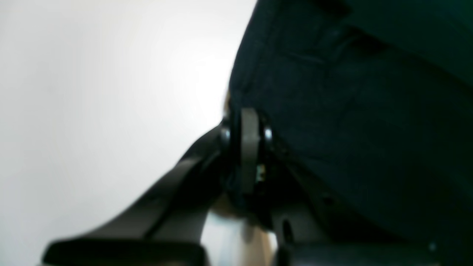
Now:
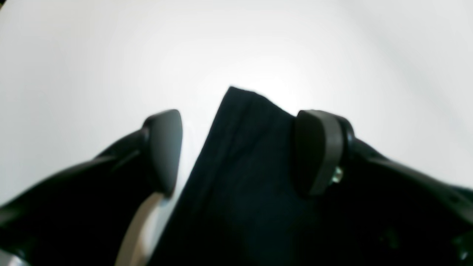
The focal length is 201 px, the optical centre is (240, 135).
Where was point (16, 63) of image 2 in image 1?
out of view
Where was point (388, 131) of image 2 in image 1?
out of view
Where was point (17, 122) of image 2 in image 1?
out of view
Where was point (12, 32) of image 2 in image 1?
out of view
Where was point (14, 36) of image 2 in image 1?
out of view
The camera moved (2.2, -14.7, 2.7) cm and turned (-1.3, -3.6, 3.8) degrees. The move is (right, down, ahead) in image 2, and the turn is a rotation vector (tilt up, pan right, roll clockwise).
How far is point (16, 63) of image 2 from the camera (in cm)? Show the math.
Match in image 1: out of view, so can't triangulate
Estimated depth ≈ 12.2 cm
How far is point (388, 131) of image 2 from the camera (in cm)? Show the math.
Match in image 1: out of view, so can't triangulate
Estimated depth ≈ 12.0 cm
